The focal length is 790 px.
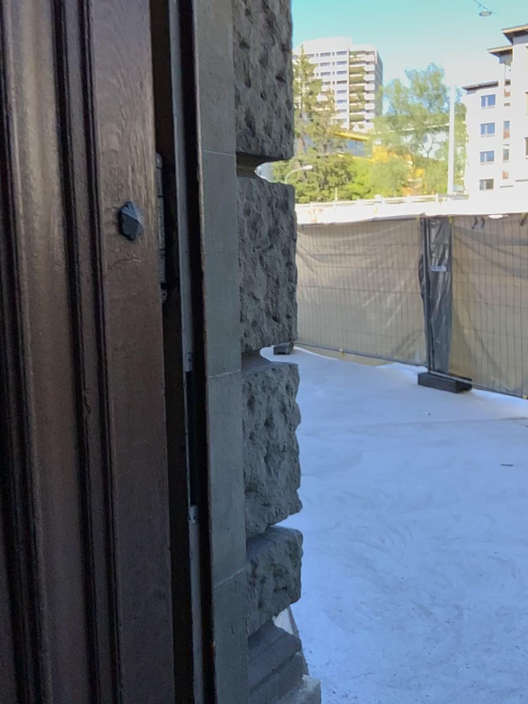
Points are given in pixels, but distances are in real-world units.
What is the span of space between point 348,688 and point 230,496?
108 centimetres

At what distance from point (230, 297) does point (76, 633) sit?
3.05ft

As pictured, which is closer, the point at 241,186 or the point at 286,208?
the point at 241,186

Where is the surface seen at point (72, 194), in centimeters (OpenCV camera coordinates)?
(-28, -23, 118)

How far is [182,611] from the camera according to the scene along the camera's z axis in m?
1.50

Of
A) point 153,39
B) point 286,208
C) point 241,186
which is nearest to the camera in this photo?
point 153,39

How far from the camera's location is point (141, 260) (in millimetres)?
1311

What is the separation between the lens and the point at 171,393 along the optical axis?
1418 mm

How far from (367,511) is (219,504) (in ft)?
9.79

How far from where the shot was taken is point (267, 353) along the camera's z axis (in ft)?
7.04

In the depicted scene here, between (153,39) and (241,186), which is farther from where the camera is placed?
(241,186)

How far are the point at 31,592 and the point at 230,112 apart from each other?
49.9 inches

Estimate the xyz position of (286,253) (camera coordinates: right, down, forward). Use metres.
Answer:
(0.06, -0.27, 2.20)

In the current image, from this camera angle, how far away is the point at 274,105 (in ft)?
6.75

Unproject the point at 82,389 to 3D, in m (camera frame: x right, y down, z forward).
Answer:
(-0.28, 0.06, 1.22)

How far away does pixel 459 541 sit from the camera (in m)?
4.10

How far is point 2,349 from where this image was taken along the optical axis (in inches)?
41.8

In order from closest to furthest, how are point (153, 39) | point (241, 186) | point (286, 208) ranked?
1. point (153, 39)
2. point (241, 186)
3. point (286, 208)

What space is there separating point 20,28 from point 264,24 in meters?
1.13

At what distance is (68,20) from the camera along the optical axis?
3.77 ft

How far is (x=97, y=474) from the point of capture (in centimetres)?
125

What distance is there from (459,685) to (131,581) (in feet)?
5.64
